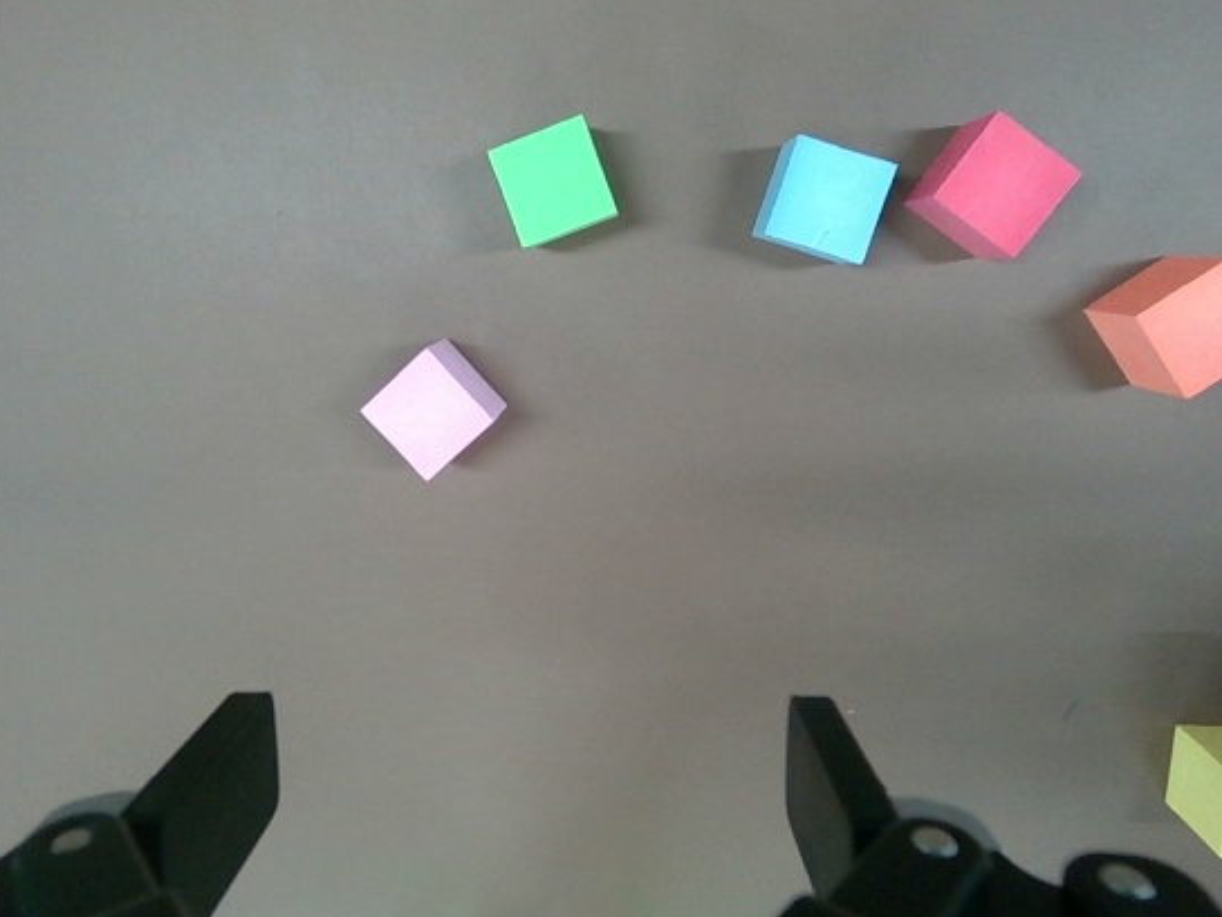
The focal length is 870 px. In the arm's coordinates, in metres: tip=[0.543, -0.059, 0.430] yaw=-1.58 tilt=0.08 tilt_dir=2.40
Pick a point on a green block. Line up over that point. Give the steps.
Green block: pixel (550, 173)
Going straight down, the gripper lands at: (606, 413)
Gap right in the image ≈ -0.028 m
Gap up in the image ≈ 0.151 m
Image right, in the arm's axes = (cos(yaw), sin(yaw)) = (cos(-1.58), sin(-1.58)) = (-0.009, -1.000)
Image up, in the arm's axes = (-sin(yaw), cos(yaw)) = (1.000, -0.009)
Move = gap right × image right + gap up × image up = -0.028 × (-0.009, -1.000) + 0.151 × (1.000, -0.009) = (0.151, 0.027) m
Goal = tip + move = (0.543, -0.059) + (0.151, 0.027) = (0.694, -0.032) m
Distance to move = √(0.151² + 0.027²) = 0.153 m
Already lined up (within 0.02 m)? 0.153 ≥ 0.02, so no
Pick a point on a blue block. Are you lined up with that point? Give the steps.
Blue block: pixel (830, 189)
Going straight down, the gripper lands at: (606, 413)
Gap right in the image ≈ 0.135 m
Gap up in the image ≈ 0.138 m
Image right, in the arm's axes = (cos(yaw), sin(yaw)) = (cos(-1.58), sin(-1.58)) = (-0.009, -1.000)
Image up, in the arm's axes = (-sin(yaw), cos(yaw)) = (1.000, -0.009)
Move = gap right × image right + gap up × image up = 0.135 × (-0.009, -1.000) + 0.138 × (1.000, -0.009) = (0.137, -0.136) m
Goal = tip + move = (0.543, -0.059) + (0.137, -0.136) = (0.680, -0.195) m
Distance to move = √(0.137² + (-0.136)²) = 0.193 m
Lined up (within 0.02 m)? 0.193 ≥ 0.02, so no
